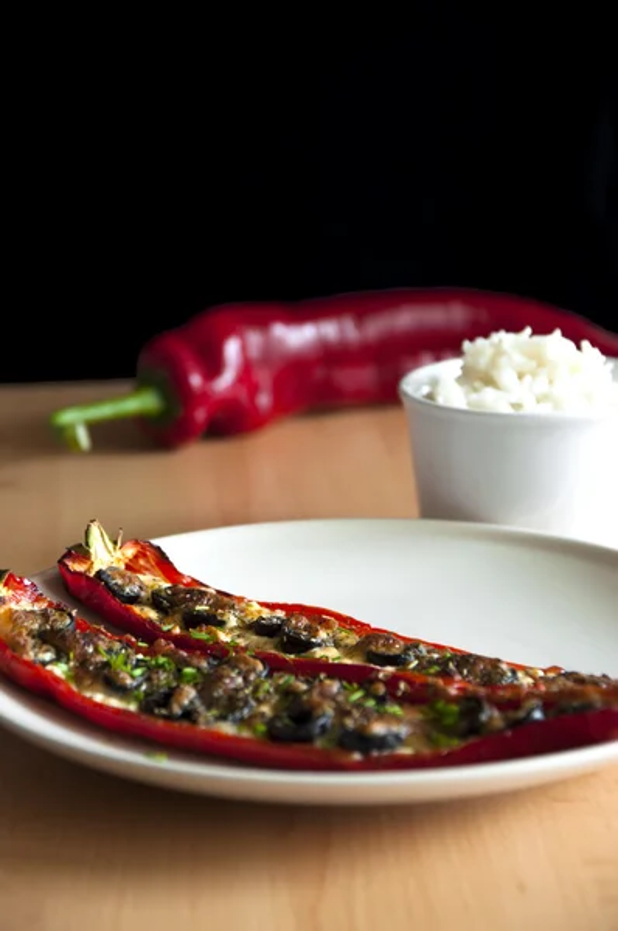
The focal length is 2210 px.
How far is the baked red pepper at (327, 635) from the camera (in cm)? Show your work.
Edge pixels: (83, 534), (617, 694)
Actual size ≈ 17.3 cm
Size in pixels = √((617 - 83)² + (694 - 534)²) = 557 px
Distance = focal length × actual size / size in pixels = 2210 × 17.3 / 557 = 68.6 cm
